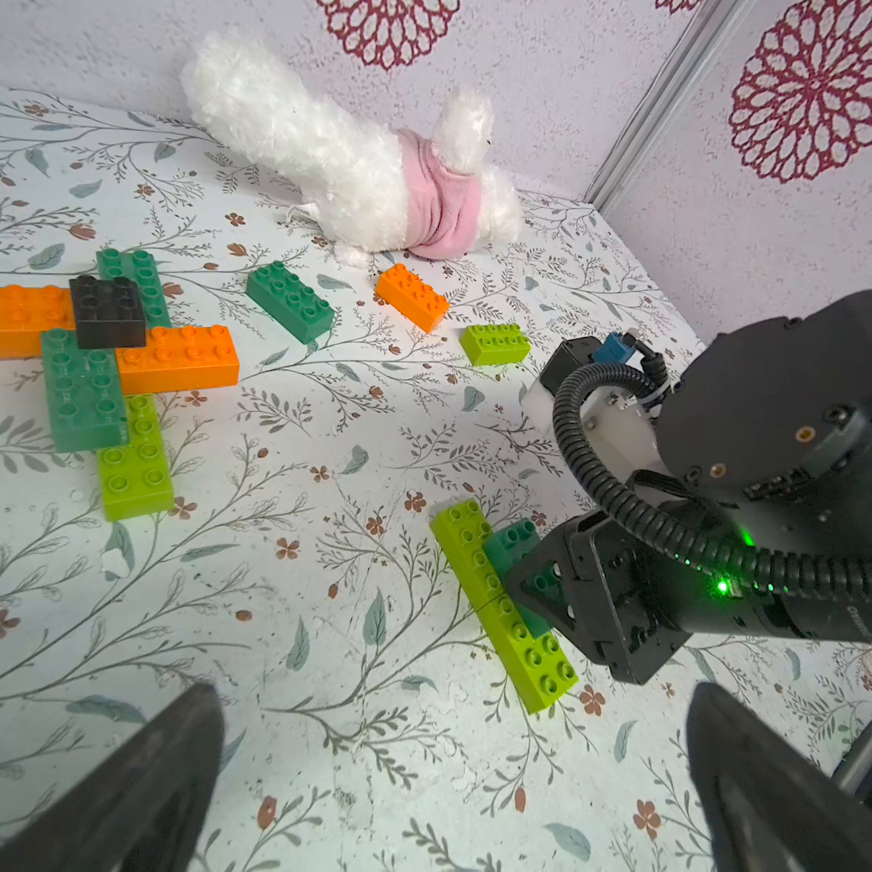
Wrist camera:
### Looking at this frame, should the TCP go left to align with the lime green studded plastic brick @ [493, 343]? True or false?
false

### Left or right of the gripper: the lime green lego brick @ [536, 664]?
I'm going with right.

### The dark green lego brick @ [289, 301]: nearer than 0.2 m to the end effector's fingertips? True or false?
false

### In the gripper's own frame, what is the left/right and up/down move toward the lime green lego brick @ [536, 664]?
The alignment correction needed for the lime green lego brick @ [536, 664] in the gripper's own frame is 4.5 cm right and 16.2 cm down.

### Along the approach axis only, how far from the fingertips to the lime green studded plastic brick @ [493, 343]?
Around 38.5 cm to go.

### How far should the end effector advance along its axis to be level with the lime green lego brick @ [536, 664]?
The lime green lego brick @ [536, 664] is 14.0 cm ahead.

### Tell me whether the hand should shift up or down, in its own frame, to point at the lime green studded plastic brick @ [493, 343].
In gripper coordinates, the vertical direction toward the lime green studded plastic brick @ [493, 343] is down.

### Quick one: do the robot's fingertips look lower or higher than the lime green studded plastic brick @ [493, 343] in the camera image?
In the camera image, the robot's fingertips appear lower than the lime green studded plastic brick @ [493, 343].

